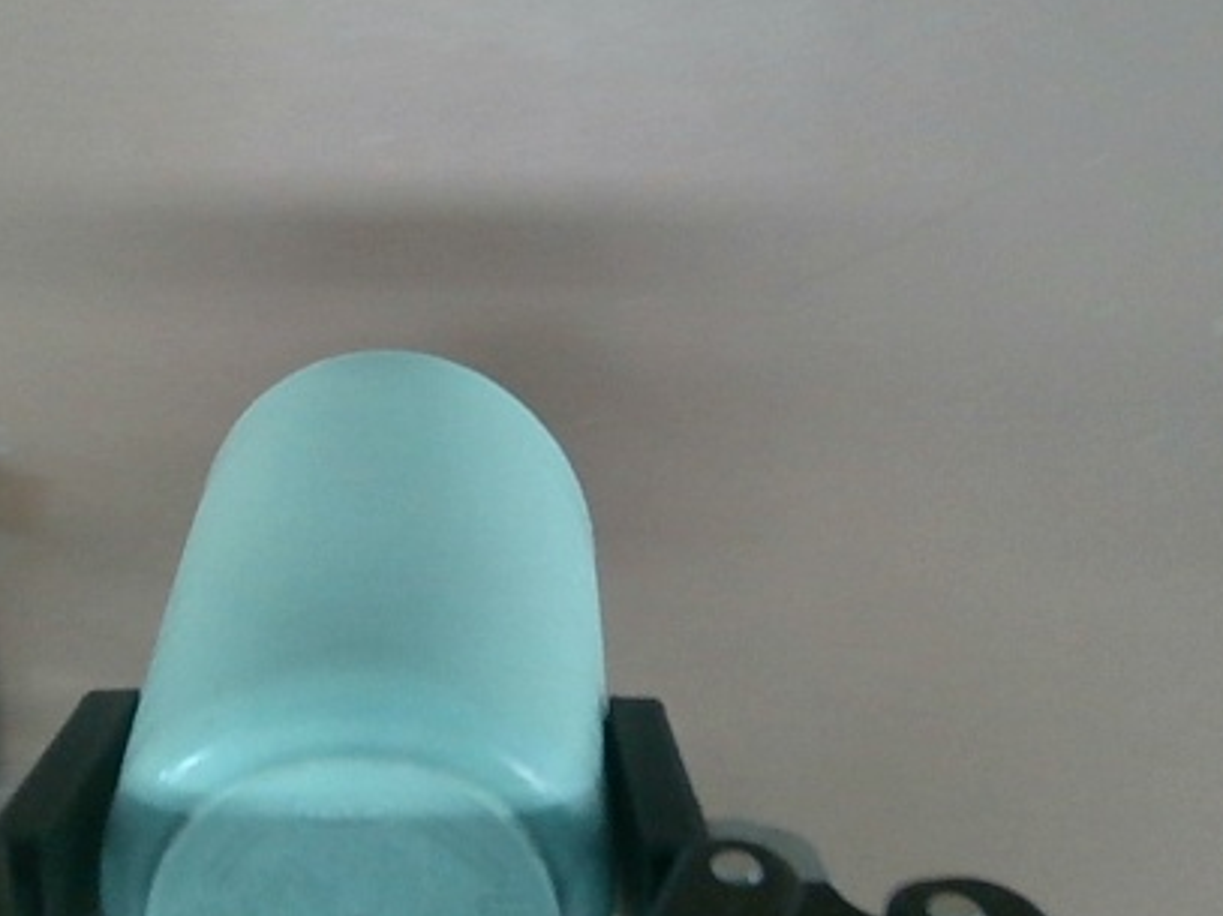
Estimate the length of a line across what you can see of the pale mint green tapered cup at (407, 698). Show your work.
Real size ≈ 5.6 cm
Endpoints: (142, 698), (602, 698)
Size in the image = 602 - 142 = 460 px
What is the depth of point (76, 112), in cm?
37.7
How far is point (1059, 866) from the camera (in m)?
0.42
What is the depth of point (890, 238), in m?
0.38
